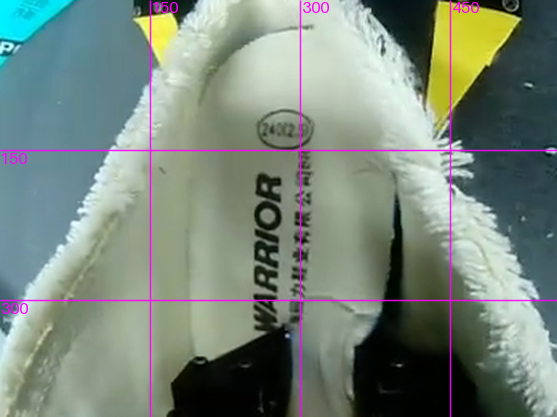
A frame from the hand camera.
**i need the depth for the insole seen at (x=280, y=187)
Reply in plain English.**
Looking through the camera, the insole seen at (x=280, y=187) is about 4.0 in away.

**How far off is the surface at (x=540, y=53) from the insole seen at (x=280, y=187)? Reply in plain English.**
From the insole seen at (x=280, y=187) to the surface at (x=540, y=53) it is 3.9 in.

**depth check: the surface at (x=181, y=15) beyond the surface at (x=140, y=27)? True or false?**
False.

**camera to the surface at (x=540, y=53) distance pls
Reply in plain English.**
Along the camera's viewing axis, the surface at (x=540, y=53) is 3.1 in out.

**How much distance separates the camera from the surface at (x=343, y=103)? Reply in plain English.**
The camera is separated from the surface at (x=343, y=103) by 3.7 in.

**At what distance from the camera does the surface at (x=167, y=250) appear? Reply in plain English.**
In camera coordinates, the surface at (x=167, y=250) has a depth of 3.7 in.

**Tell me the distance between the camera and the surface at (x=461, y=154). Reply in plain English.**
The range from the camera to the surface at (x=461, y=154) is 3.7 in.

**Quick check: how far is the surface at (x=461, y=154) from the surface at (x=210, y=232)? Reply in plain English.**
The surface at (x=461, y=154) and the surface at (x=210, y=232) are 3.2 in apart.

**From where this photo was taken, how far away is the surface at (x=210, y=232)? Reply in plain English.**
The estimated depth of the surface at (x=210, y=232) from the camera is 4.1 in.

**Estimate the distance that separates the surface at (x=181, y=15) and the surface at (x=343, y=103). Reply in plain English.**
The vector from the surface at (x=181, y=15) to the surface at (x=343, y=103) has a length of 2.3 in.

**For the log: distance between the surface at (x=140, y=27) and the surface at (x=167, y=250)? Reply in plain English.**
The distance separating the surface at (x=140, y=27) and the surface at (x=167, y=250) is roughly 5.3 in.

